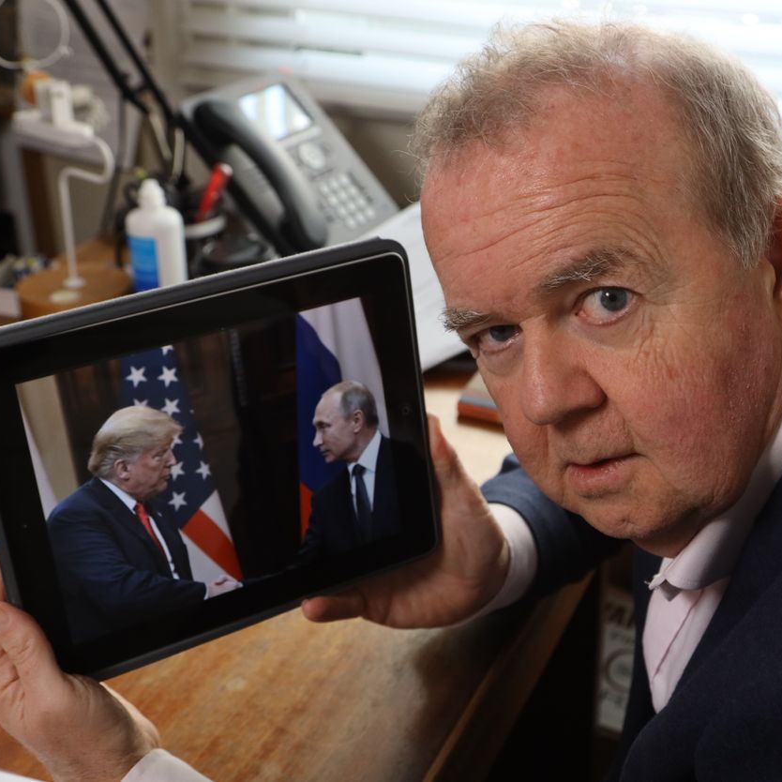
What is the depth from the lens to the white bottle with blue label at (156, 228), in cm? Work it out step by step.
Edge pixels: (149, 178), (161, 287)
Physical size across the line of sight ≈ 14.4 cm
Apparent size = sqrt((161 - 149)^2 + (287 - 178)^2) = 110 px
Focal length ≈ 1100 px
Distance = focal length * physical size / apparent size = 1100 * 14.4 / 110 = 144.0 cm
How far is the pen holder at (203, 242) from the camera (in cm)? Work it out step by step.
Edge pixels: (223, 213), (189, 276)
Physical size across the line of sight ≈ 10.4 cm
Apparent size = sqrt((223 - 189)^2 + (276 - 213)^2) = 72 px
Distance = focal length * physical size / apparent size = 1100 * 10.4 / 72 = 158.9 cm
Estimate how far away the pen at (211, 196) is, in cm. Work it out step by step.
Edge pixels: (225, 163), (197, 223)
Physical size across the line of sight ≈ 9.4 cm
Apparent size = sqrt((225 - 197)^2 + (223 - 163)^2) = 66 px
Distance = focal length * physical size / apparent size = 1100 * 9.4 / 66 = 156.7 cm
